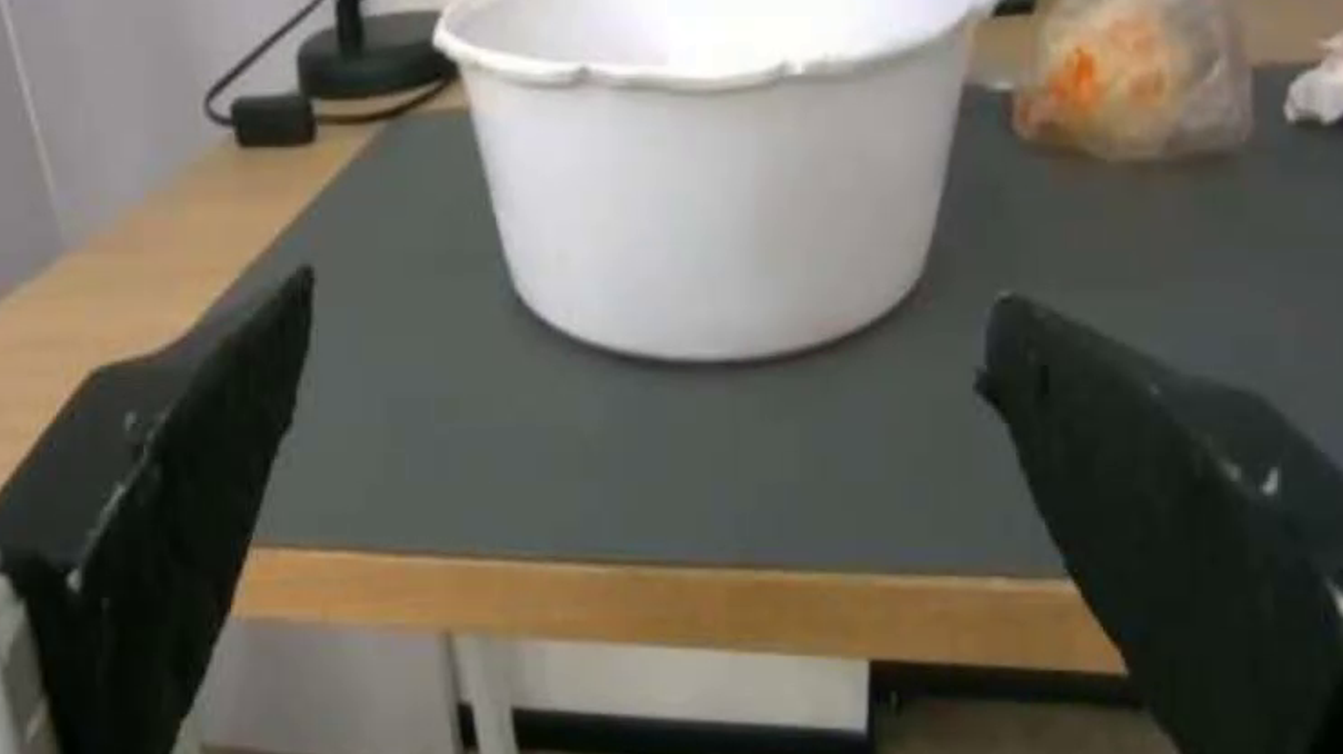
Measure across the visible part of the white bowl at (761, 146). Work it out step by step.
Physical size ≈ 17.6 cm
Edge pixels: (480, 146), (949, 146)
Apparent size = 949 - 480 = 469 px
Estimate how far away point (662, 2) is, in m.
0.464
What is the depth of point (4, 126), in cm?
94.7
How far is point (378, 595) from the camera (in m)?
0.282
